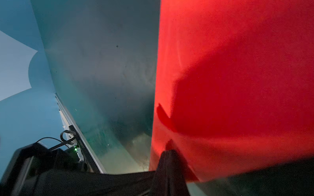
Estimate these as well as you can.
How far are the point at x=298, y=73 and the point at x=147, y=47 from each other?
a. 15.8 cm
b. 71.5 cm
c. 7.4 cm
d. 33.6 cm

c.

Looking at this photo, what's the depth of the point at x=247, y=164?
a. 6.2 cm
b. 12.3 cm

a.

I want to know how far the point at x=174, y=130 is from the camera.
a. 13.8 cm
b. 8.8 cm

b.

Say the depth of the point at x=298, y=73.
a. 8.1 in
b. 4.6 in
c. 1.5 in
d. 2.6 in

c.

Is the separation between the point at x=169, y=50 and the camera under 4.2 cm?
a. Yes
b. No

b.

